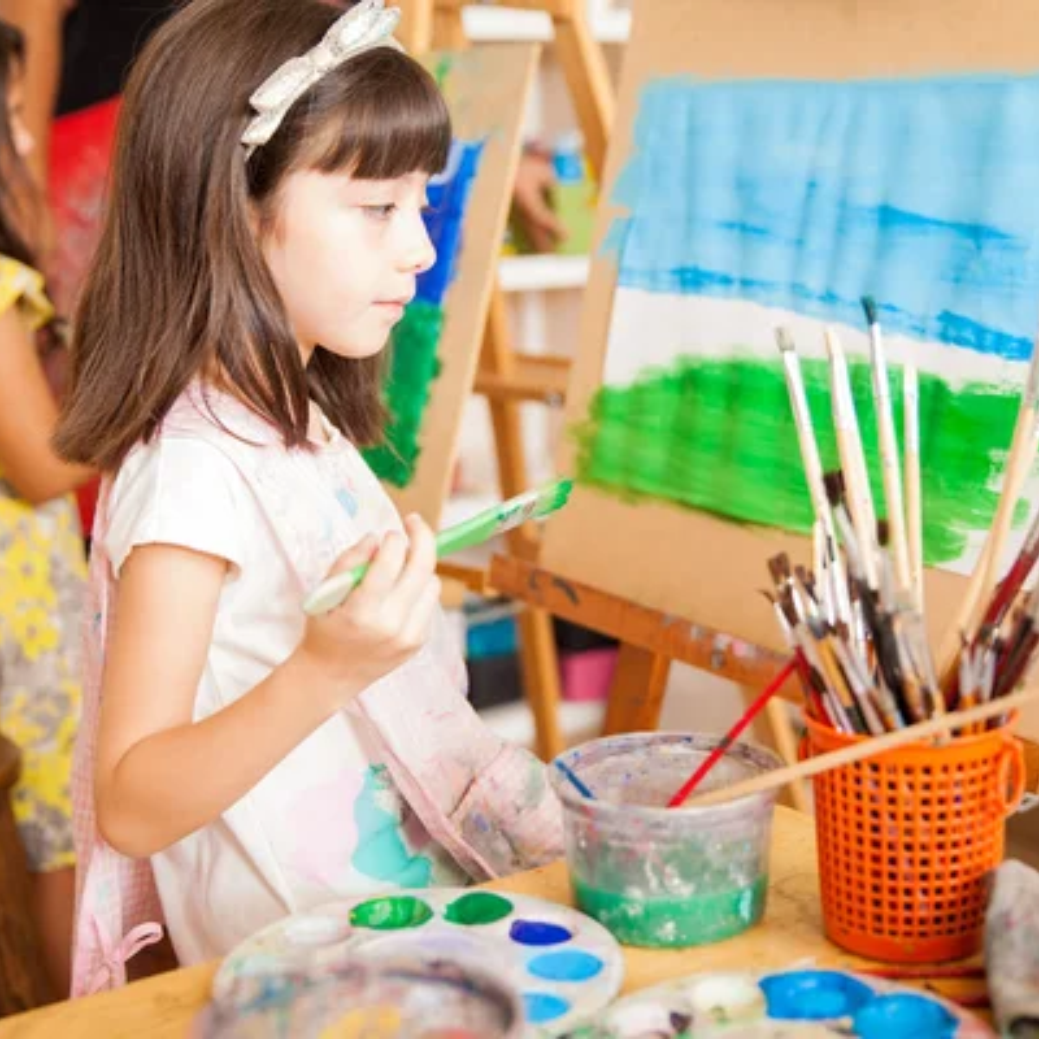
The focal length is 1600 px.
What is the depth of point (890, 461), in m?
0.982
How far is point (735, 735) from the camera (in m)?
1.016
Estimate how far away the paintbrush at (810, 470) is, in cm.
99.3
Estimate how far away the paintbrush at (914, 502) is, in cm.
101.9
